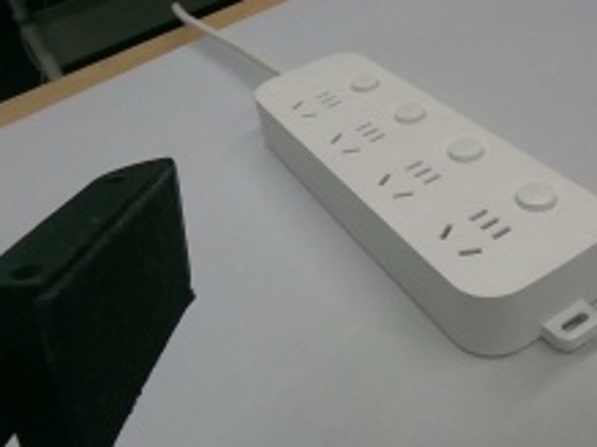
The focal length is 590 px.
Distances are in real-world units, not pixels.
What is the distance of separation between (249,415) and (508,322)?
0.303 feet

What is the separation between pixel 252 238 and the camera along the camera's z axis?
27.8cm

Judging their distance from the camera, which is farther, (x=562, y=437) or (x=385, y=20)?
(x=385, y=20)

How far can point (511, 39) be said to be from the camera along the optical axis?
1.231 feet

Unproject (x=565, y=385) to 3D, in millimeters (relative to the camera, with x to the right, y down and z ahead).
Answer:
(86, 52, 181)

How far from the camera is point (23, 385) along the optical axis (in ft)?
0.243

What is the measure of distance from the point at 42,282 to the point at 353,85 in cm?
25.0

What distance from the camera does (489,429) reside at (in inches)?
6.96

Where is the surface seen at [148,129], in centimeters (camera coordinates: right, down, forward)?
(-9.3, -6.0, 38.7)

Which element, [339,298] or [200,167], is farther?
[200,167]

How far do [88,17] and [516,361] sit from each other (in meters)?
1.791

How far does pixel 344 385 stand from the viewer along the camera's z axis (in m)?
0.203

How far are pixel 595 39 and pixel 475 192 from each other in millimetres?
207

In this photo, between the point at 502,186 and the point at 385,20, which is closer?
the point at 502,186

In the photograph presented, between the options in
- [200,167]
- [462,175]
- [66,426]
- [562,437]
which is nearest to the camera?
[66,426]

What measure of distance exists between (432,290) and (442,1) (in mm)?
322

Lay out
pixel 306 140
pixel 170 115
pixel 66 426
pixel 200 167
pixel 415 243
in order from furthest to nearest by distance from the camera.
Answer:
pixel 170 115, pixel 200 167, pixel 306 140, pixel 415 243, pixel 66 426

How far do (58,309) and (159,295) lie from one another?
0.025 m

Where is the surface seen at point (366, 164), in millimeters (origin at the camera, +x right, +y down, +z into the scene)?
(29, -25, 248)

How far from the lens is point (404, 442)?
181 millimetres

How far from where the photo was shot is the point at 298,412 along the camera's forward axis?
20.0cm

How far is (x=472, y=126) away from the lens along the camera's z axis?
0.253 m

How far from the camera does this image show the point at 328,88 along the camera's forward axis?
308 millimetres
